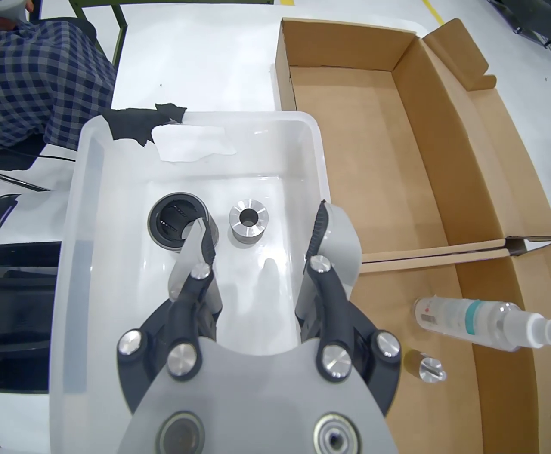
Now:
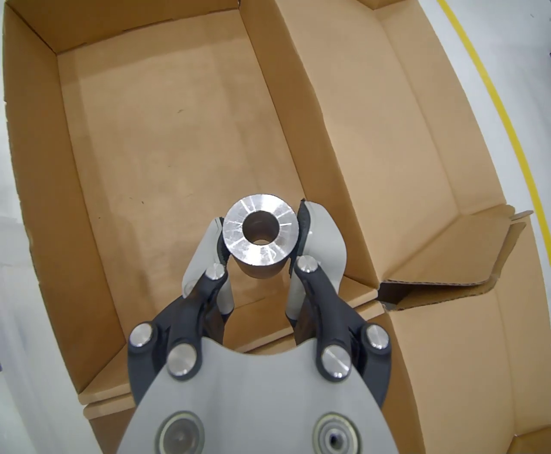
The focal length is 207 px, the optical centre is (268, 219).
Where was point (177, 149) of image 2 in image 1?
[352, 142]
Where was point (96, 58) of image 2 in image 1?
[304, 76]
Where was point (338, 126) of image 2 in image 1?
[475, 144]
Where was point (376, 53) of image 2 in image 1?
[476, 116]
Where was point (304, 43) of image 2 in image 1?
[454, 97]
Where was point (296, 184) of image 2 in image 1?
[427, 185]
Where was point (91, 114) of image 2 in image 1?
[299, 107]
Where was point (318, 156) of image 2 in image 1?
[457, 161]
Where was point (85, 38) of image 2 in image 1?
[300, 62]
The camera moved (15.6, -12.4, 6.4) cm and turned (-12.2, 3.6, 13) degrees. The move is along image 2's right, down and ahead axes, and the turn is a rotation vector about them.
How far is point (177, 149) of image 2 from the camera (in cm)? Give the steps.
Same point in image 1: (352, 142)
Lens distortion: small
Corrected for the turn = (352, 142) rotated by (12.2, -3.6, -13) degrees = (320, 71)
Disparity in x = 320 − 177 = 143 px
Pixels from centre = 320 − 268 = 52 px
Depth = (focal length × move right − pixels from centre × move ahead) / disparity = (207 × 15.6 − 52 × 6.4) / 143 = (3229.2 − 332.8) / 143 = 2896.4 / 143 = 20.3 cm
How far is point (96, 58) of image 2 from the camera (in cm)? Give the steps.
Same point in image 1: (304, 76)
Lens distortion: too large to triangulate
Depth by eye ≈ 19.6 cm
